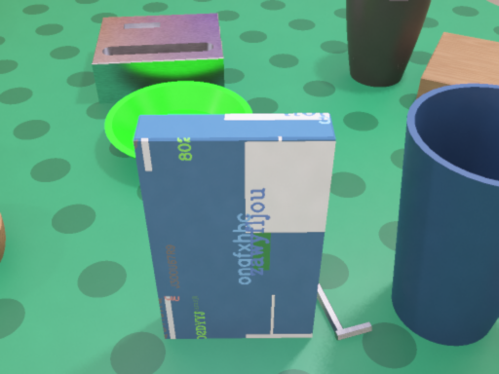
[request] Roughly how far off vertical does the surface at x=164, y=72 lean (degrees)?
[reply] 0
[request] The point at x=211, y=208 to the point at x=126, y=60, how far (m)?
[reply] 0.238
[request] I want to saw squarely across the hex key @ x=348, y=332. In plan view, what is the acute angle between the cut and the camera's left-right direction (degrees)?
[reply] 17
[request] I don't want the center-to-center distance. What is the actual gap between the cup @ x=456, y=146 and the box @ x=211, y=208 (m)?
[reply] 0.033
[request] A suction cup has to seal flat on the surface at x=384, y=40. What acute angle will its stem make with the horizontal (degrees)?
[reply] 8
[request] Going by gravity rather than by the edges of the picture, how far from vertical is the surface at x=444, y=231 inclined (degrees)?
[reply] 6
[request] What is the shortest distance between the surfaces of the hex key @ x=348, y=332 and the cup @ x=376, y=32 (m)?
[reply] 0.204
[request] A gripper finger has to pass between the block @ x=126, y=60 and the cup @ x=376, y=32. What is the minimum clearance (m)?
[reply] 0.099
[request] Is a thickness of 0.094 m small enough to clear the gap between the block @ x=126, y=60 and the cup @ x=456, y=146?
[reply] yes
